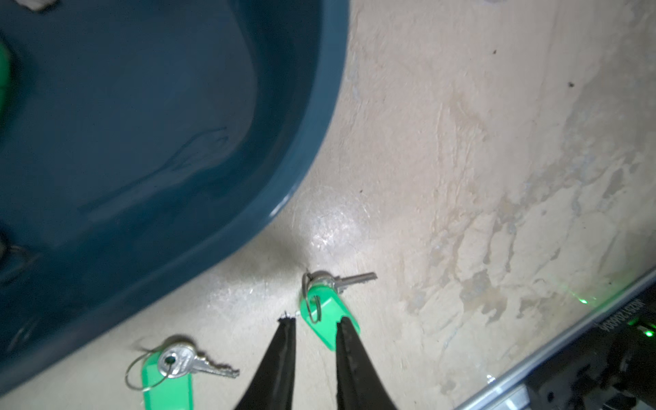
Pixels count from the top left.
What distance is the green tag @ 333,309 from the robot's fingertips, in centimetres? 2.8
